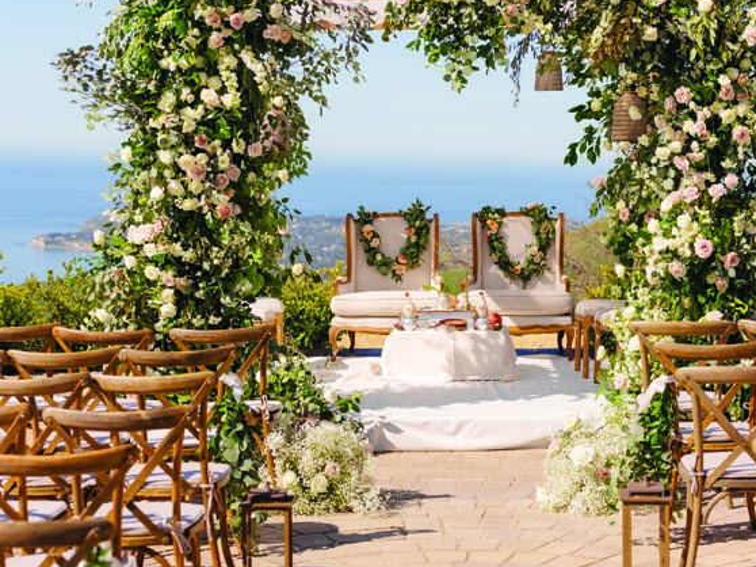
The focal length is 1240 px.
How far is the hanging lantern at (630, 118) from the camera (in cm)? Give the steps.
Opposite edges: (628, 92), (628, 143)
Actual size ≈ 32.3 cm
Size in pixels = 143 − 92 = 51 px
Depth = focal length × actual size / size in pixels = 1240 × 32.3 / 51 = 785.3 cm
